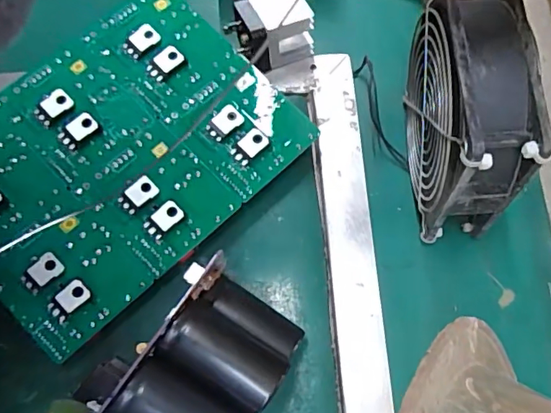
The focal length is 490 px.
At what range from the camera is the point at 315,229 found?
329 millimetres

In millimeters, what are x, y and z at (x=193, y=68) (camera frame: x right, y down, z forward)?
(-54, -93, 356)

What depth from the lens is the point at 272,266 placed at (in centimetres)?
32.1

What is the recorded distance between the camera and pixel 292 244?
0.327 m

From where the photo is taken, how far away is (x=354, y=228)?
1.063ft

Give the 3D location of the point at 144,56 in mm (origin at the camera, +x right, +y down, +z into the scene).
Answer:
(-86, -100, 358)

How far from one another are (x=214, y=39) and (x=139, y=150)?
97 millimetres

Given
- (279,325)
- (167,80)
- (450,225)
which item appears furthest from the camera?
(167,80)

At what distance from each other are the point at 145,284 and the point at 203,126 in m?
0.110

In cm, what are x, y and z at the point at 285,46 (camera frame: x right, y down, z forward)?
(0.9, -11.3, 36.5)

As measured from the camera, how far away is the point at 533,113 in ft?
0.716

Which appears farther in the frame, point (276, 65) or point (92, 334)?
point (276, 65)

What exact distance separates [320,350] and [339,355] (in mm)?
13

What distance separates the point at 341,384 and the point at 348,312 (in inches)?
1.74

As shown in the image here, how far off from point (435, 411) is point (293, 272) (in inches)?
7.12

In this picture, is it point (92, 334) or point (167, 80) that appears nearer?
point (92, 334)

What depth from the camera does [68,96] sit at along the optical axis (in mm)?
351

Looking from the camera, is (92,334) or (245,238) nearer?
(92,334)

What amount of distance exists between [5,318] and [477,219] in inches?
12.07

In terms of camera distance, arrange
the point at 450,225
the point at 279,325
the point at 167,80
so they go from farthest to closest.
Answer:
the point at 167,80 > the point at 450,225 > the point at 279,325

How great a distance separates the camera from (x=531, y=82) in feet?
0.716

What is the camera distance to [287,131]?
0.336 metres

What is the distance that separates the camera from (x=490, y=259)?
1.001 feet
